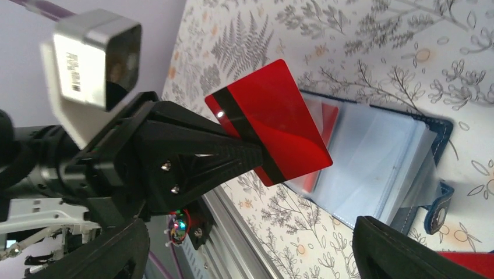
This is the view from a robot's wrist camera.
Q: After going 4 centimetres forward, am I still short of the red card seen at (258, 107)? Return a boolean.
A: True
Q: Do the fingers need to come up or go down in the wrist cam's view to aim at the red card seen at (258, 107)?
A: up
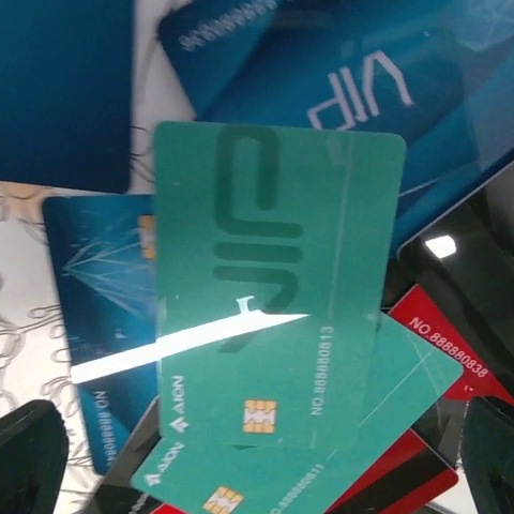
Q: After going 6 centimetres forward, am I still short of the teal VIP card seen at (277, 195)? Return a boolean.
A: False
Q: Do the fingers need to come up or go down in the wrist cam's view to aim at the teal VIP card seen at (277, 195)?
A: up
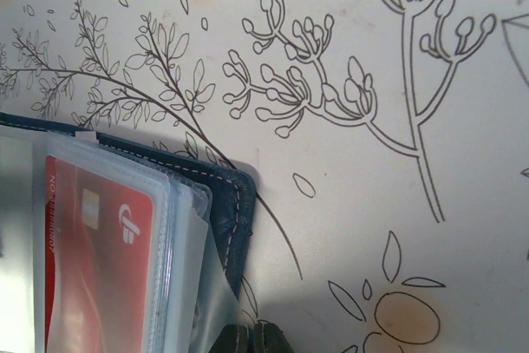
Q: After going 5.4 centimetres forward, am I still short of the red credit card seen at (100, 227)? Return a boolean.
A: False
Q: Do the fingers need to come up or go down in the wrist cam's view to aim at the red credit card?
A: up
